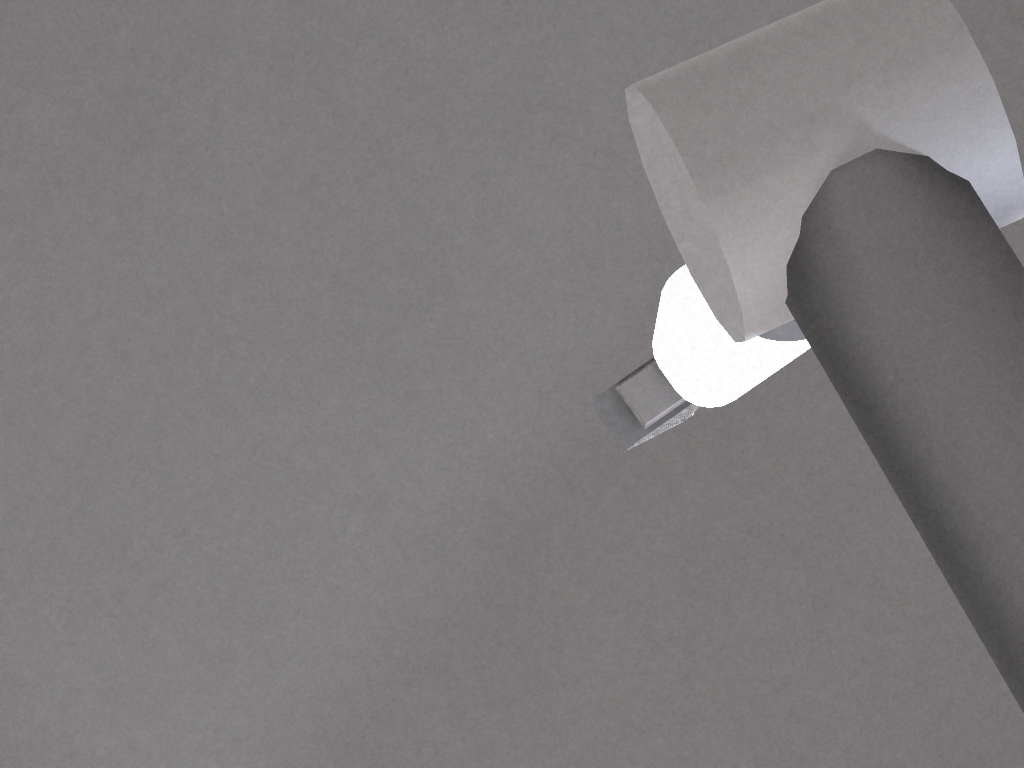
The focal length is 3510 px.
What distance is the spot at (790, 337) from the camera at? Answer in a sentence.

The spot at (790, 337) sits about 0.881 meters away.

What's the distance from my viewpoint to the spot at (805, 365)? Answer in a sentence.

It's about 1.951 meters away.

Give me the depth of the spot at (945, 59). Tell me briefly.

0.749 meters or so.

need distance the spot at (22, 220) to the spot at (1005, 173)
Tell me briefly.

Close to 1.274 meters.

